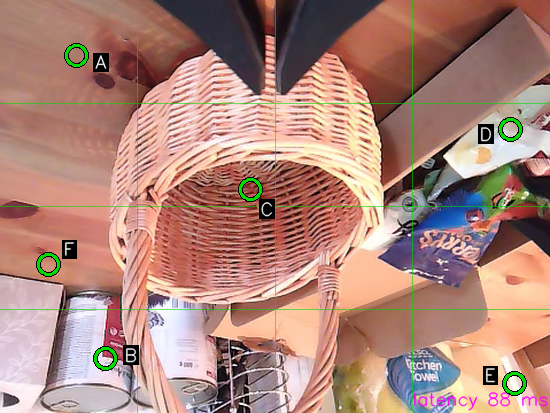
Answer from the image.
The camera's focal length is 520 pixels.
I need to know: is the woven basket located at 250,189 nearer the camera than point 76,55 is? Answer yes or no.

No

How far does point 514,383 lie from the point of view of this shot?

1004 mm

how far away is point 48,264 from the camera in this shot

600 mm

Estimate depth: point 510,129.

408 mm

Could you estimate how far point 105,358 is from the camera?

614 mm

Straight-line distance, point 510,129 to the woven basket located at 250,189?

232 mm

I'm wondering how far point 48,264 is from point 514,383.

865 mm

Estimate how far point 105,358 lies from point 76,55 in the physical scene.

373 mm

